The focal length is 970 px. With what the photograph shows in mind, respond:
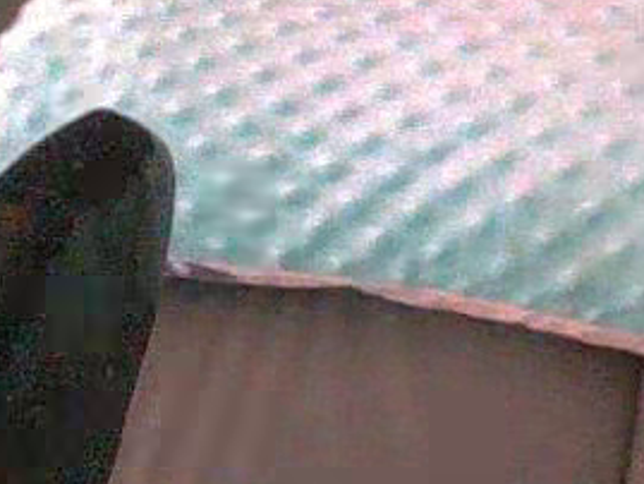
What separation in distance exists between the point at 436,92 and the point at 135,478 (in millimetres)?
197

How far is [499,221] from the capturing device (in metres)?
0.371

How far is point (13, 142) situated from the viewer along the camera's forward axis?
1.432ft

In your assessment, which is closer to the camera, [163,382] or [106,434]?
[106,434]

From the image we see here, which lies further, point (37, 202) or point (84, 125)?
point (84, 125)

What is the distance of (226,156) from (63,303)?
13.29 inches

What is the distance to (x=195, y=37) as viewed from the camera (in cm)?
43.5

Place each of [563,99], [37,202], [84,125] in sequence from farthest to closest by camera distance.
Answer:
1. [563,99]
2. [84,125]
3. [37,202]

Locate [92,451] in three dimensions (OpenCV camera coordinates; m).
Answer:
(-0.018, 0.017, 0.083)

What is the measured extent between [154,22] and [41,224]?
0.383m

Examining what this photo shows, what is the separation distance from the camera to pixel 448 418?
398mm

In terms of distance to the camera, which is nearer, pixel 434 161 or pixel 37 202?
pixel 37 202

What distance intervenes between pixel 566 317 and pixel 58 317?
322 millimetres

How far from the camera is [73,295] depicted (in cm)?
7.7

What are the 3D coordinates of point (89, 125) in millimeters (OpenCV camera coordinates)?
(-23, -12, 99)

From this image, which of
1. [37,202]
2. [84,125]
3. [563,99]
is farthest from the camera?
[563,99]

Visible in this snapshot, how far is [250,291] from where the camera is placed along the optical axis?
442 mm

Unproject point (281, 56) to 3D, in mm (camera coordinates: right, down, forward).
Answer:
(-18, -81, 422)

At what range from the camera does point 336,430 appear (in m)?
0.404

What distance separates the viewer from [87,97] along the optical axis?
429 mm

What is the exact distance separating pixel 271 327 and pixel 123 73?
0.129 metres

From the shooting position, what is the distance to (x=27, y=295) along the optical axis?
0.071 metres

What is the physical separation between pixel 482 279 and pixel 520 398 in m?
0.054
